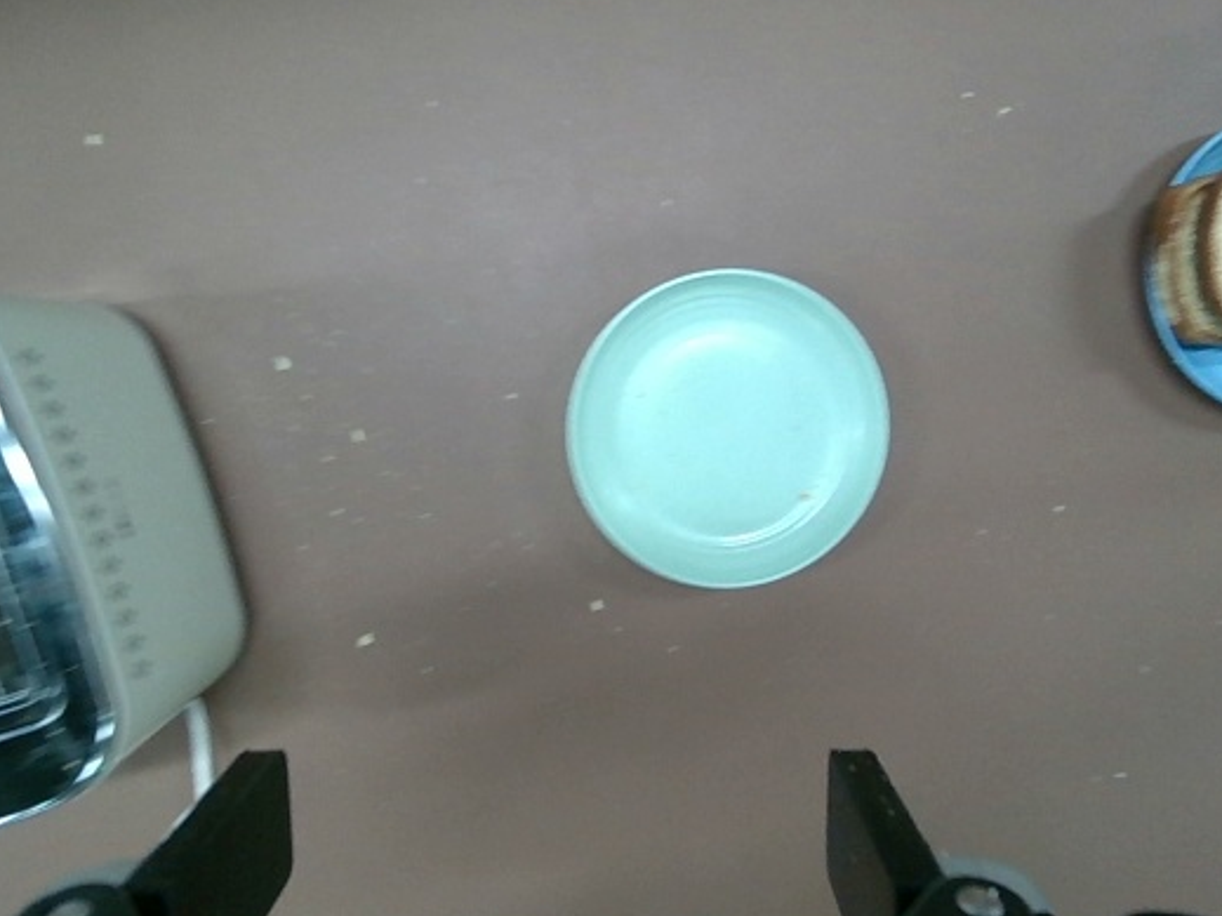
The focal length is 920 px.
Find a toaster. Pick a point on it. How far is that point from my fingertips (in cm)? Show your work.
Where the fingertips would meet: pixel (562, 769), depth ≈ 16.4 cm
Toaster: pixel (50, 596), depth ≈ 40.1 cm
Forward = object depth - fingertip depth = 40.1 - 16.4 = 23.7 cm
Right of the fingertips ≈ -24.2 cm
Down from the fingertips ≈ 1.4 cm
Distance = sqrt(forward^2 + right^2 + down^2) = sqrt(23.7^2 + (-24.2)^2 + 1.4^2) = 33.9 cm
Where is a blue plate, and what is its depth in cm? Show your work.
Position in the image: (731, 408)
Opposite edges: (613, 543), (842, 315)
Apparent size = sqrt((842 - 613)^2 + (543 - 315)^2) = 323 px
Actual size ≈ 20.1 cm
Depth = focal length * actual size / apparent size = 920 * 20.1 / 323 = 57.3 cm
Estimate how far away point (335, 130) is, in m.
0.56
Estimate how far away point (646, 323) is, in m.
0.57
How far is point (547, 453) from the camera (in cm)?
58.6
